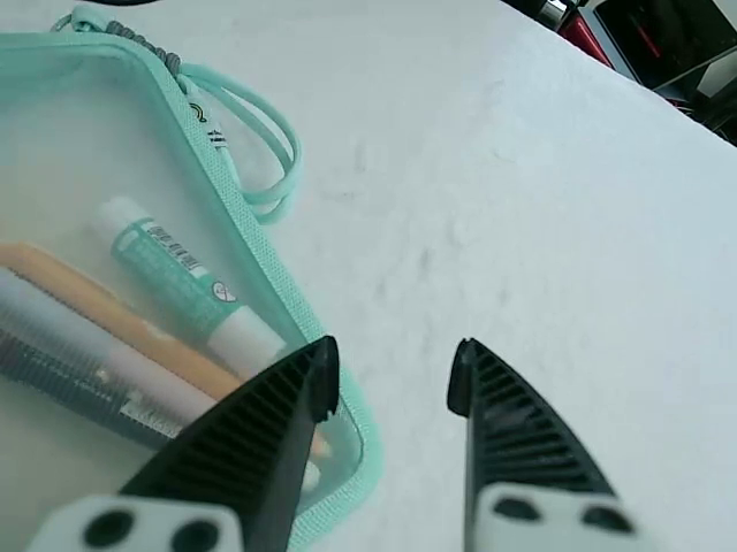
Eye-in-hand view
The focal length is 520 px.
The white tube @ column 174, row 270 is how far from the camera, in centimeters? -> The camera is 21 centimeters from the white tube @ column 174, row 270.
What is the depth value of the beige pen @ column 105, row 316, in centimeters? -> Estimated at 19 centimeters.
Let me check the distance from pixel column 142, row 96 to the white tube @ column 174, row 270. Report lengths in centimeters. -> About 10 centimeters apart.
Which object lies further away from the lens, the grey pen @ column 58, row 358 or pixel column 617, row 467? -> Pixel column 617, row 467 is further away.
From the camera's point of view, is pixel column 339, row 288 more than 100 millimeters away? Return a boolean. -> true
